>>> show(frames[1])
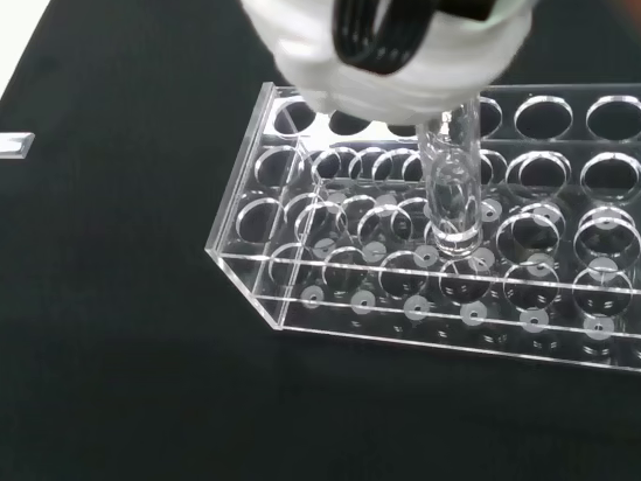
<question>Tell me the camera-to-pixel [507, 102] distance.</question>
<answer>26.3 cm.</answer>
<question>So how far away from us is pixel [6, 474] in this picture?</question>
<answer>32.3 cm.</answer>
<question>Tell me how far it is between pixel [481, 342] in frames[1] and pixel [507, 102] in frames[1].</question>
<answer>9.6 cm.</answer>
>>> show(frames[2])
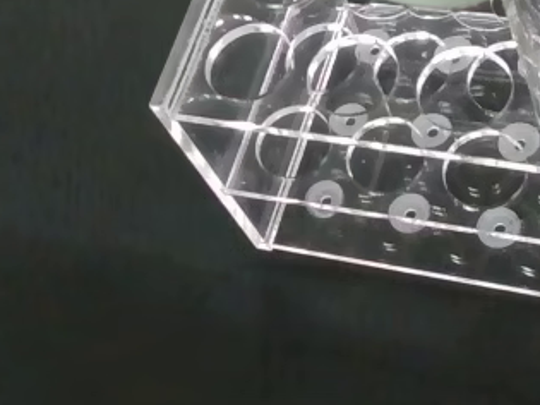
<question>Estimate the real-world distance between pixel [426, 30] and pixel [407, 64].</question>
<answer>1.2 cm.</answer>
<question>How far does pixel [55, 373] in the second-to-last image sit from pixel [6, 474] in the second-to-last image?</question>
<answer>4.8 cm.</answer>
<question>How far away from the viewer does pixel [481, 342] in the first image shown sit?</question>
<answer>28.9 cm.</answer>
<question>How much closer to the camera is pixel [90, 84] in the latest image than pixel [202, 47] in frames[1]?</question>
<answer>10.0 cm.</answer>
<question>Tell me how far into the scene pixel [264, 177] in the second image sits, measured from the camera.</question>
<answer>27.0 cm.</answer>
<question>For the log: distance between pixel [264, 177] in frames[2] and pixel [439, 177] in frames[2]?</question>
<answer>4.6 cm.</answer>
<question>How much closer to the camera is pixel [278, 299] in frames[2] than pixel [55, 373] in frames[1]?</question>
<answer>6.5 cm.</answer>
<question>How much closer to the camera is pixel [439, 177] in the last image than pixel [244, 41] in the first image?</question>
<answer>14.8 cm.</answer>
